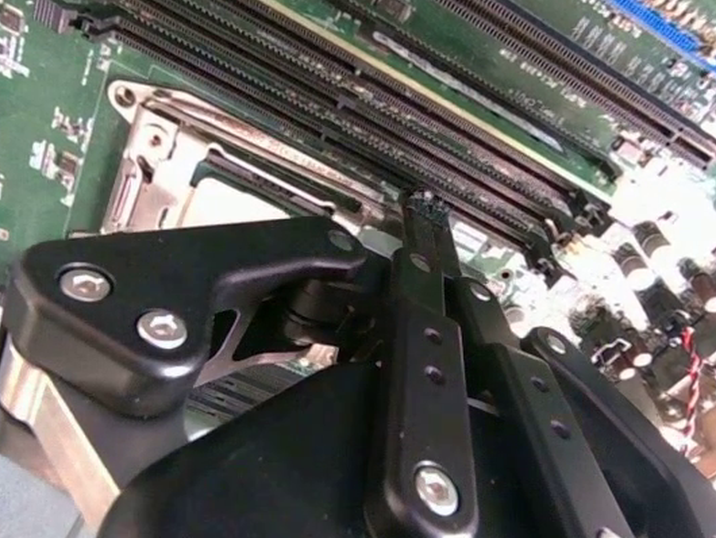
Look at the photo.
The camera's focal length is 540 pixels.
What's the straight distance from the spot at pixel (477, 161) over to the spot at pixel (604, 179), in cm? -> about 3.6 cm
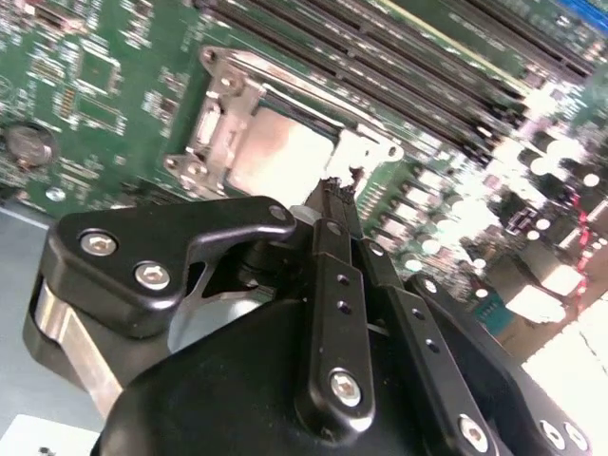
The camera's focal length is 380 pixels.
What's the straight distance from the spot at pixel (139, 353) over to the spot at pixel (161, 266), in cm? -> about 1.7 cm
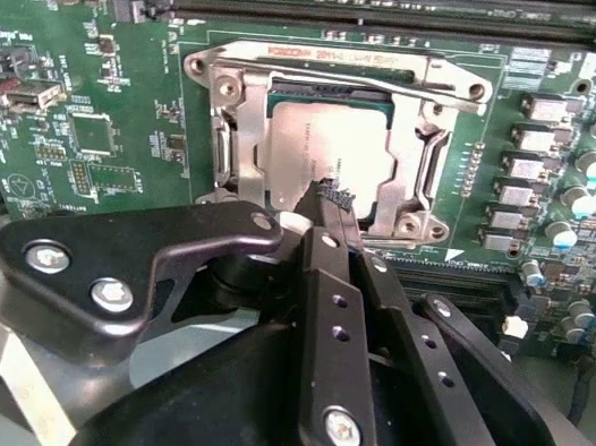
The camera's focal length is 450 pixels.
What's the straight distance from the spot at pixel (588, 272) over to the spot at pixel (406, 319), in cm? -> about 12.5 cm
